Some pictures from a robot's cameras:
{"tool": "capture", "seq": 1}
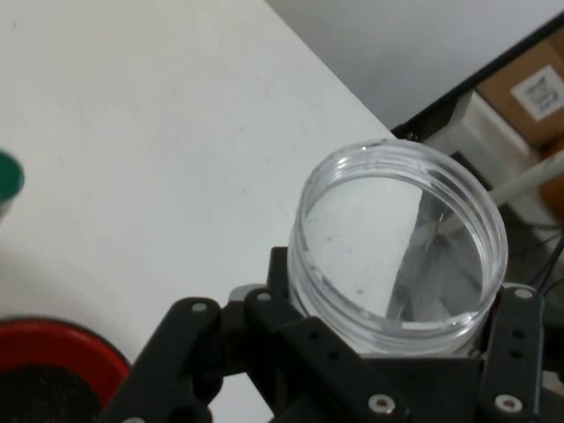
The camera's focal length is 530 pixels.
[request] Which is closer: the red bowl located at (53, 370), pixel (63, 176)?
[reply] the red bowl located at (53, 370)
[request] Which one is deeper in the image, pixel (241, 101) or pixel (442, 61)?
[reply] pixel (442, 61)
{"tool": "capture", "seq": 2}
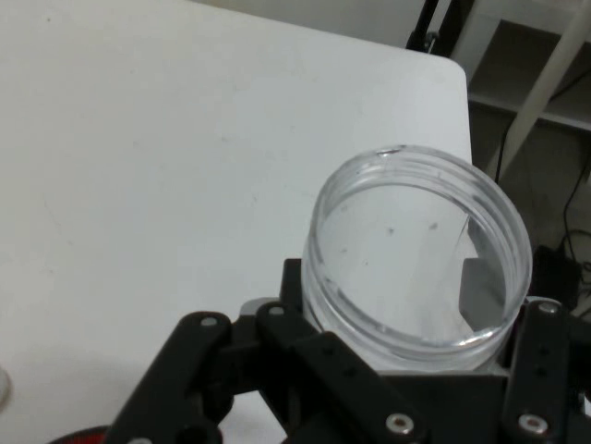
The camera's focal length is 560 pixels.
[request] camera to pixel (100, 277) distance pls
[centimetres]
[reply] ~45.7 centimetres
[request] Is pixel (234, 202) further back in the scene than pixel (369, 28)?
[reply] no
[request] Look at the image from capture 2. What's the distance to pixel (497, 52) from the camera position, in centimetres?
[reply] ~129.0 centimetres
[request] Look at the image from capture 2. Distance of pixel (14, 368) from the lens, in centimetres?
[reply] ~40.5 centimetres
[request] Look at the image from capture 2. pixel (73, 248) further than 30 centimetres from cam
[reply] yes
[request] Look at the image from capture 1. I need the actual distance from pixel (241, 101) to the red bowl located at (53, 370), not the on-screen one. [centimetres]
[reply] ~36.8 centimetres
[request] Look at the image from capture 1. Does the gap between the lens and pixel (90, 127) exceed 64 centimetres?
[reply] no
